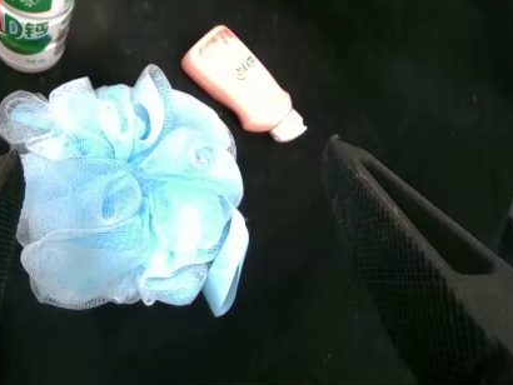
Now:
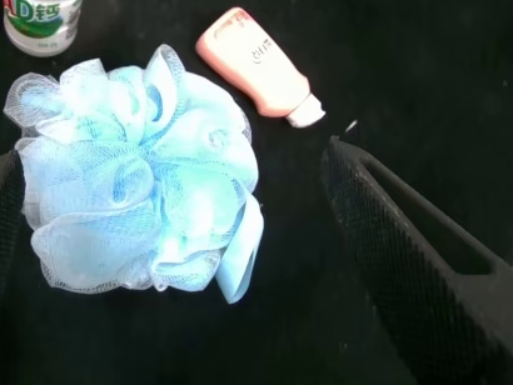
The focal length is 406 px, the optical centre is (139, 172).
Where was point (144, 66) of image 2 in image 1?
[132, 85]
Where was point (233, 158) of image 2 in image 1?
[219, 174]
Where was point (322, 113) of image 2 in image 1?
[303, 128]
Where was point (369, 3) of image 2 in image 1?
[347, 21]
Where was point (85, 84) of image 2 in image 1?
[74, 102]
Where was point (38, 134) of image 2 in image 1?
[27, 151]
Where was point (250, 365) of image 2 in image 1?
[237, 377]
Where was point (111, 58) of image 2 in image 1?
[99, 74]
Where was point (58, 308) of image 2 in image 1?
[46, 323]
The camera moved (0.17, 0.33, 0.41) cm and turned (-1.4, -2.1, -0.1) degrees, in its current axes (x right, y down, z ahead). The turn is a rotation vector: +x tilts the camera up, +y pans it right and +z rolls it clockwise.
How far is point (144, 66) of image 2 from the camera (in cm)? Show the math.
Match in image 1: (132, 85)
Lens distortion: small
Without the rotation = (132, 85) rotated by (1.4, 2.1, 0.1) degrees = (147, 75)
Shift in y = 75 − 66 = 9 px, too small to triangulate
Estimated depth ≈ 31.8 cm
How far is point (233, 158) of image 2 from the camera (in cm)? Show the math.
Match in image 1: (219, 174)
Lens distortion: small
Without the rotation = (219, 174) rotated by (1.4, 2.1, 0.1) degrees = (235, 164)
Shift in y = 164 − 158 = 6 px, too small to triangulate
Estimated depth ≈ 20.4 cm
